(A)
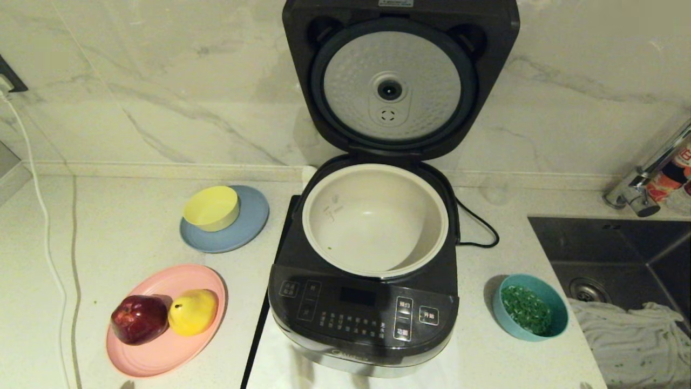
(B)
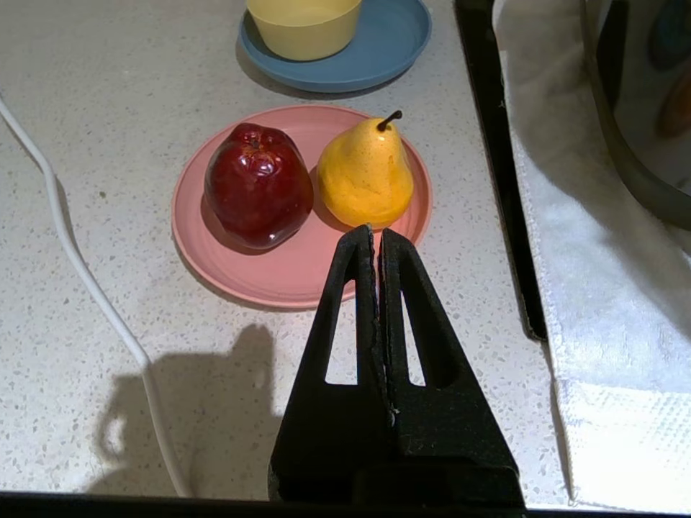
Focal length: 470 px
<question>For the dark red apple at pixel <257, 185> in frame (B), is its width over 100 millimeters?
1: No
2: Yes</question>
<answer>1</answer>
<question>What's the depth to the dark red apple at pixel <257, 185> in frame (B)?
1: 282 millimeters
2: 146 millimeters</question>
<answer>1</answer>
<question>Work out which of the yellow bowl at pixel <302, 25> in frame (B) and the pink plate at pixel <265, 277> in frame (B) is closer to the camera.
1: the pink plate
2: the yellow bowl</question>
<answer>1</answer>
